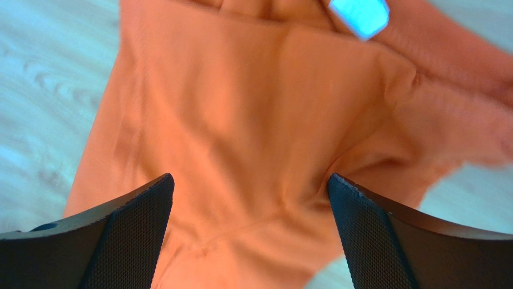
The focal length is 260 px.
> How far apart are the fingertips and the cloth at (253, 139)?
Options: 6 centimeters | 4 centimeters
4 centimeters
